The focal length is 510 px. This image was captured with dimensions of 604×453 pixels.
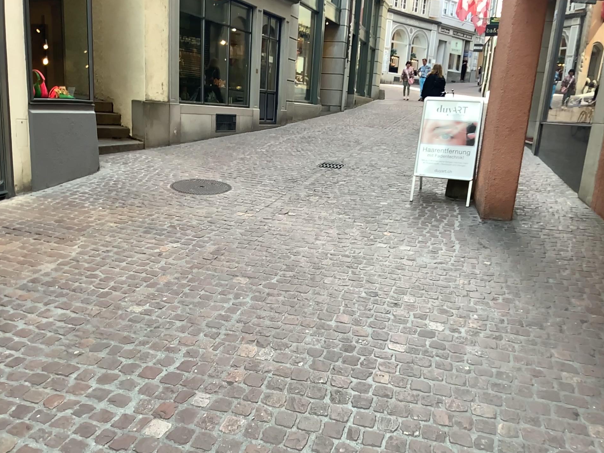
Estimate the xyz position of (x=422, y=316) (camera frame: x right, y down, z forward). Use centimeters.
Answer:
(73, 55, 307)

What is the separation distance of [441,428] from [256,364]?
92cm

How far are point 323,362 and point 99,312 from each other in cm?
139

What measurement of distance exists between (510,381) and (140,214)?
3.60 m

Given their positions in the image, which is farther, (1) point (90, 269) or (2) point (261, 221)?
(2) point (261, 221)

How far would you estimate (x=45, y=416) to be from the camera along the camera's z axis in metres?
2.12

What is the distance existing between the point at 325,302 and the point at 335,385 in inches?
34.1

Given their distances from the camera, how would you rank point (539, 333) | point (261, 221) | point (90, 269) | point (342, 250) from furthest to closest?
point (261, 221), point (342, 250), point (90, 269), point (539, 333)

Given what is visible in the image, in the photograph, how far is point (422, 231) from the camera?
464cm

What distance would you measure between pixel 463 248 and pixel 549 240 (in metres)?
0.83

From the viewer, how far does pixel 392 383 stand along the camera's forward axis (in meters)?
2.42

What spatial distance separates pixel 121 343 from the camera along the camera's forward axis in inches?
106

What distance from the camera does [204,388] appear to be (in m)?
2.34

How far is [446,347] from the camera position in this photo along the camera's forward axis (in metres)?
2.74

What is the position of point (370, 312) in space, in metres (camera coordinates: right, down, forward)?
(0.42, 0.53, 3.11)

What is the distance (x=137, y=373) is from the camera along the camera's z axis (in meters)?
2.43

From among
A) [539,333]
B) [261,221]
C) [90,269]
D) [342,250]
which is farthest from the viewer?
[261,221]

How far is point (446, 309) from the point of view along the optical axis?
317 centimetres

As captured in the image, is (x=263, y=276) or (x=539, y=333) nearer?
(x=539, y=333)

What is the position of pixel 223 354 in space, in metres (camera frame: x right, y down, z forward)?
(-0.41, 0.66, 2.61)

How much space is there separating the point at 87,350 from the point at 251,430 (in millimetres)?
1071

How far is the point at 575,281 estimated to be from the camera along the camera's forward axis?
361cm
